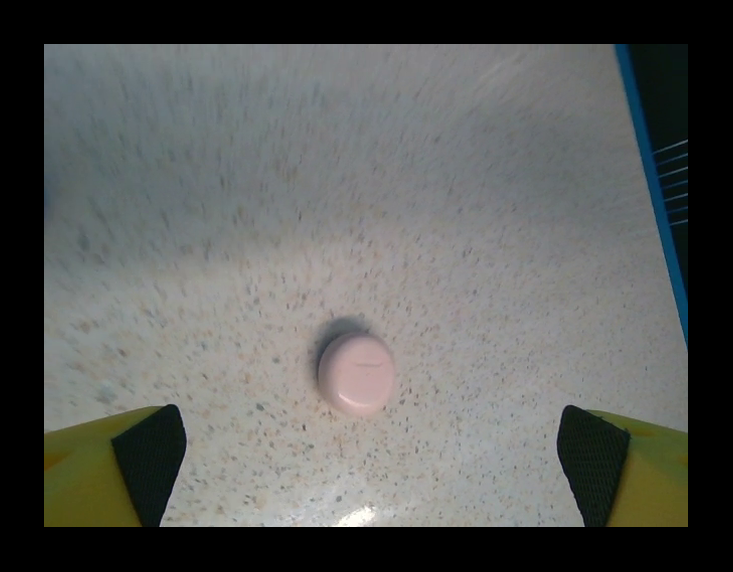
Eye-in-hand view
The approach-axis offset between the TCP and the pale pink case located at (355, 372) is 0.111 m.
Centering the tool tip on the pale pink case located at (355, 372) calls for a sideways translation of 0.009 m to the left.
